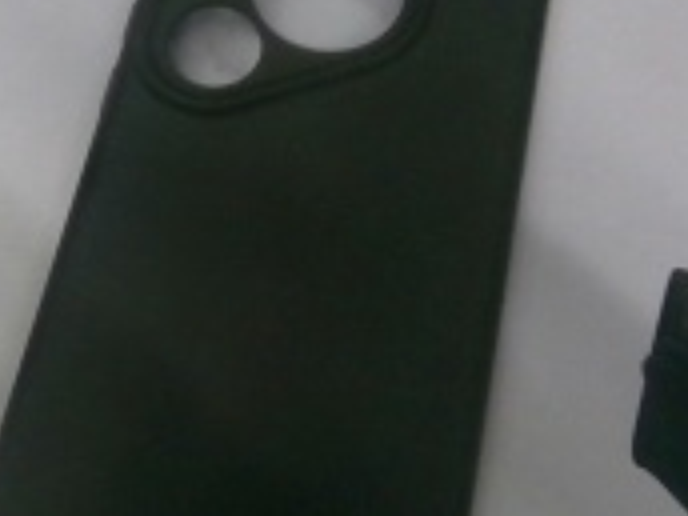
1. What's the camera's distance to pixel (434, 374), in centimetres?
15.5 centimetres
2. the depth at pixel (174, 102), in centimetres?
16.3 centimetres
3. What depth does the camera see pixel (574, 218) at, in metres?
0.179 metres
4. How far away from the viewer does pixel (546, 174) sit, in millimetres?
181 millimetres
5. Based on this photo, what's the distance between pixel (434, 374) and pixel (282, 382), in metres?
0.026 metres
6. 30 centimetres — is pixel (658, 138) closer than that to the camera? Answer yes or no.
yes
